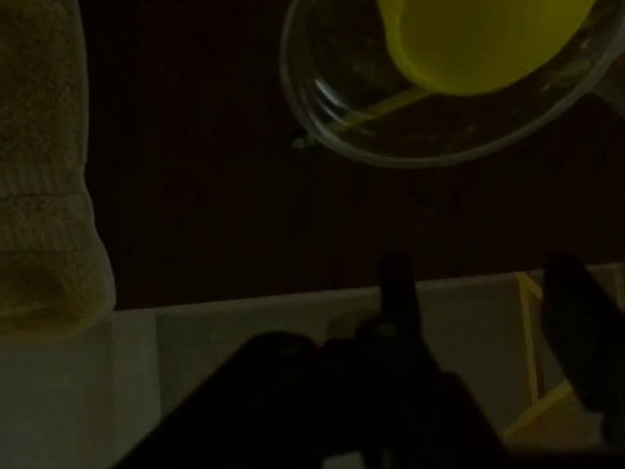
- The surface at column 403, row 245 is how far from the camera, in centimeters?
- The depth is 45.6 cm.
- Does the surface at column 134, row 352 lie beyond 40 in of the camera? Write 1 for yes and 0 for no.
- 1
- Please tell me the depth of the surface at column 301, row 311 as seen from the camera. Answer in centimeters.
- Approximately 177.1 cm.
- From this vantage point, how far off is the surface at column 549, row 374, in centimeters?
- Depth: 138.3 cm.
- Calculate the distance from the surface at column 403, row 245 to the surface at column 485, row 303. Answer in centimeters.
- Best guess: 125.9 cm.
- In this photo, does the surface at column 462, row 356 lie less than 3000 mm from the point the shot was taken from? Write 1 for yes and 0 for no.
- 1
